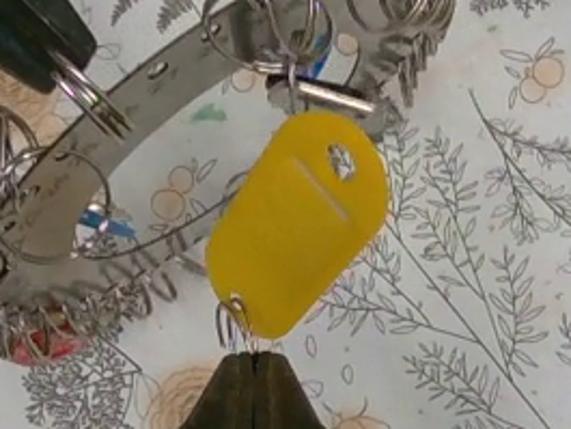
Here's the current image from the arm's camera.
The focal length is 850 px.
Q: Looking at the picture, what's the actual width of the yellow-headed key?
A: 2.2cm
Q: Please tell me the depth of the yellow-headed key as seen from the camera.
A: 13.2cm
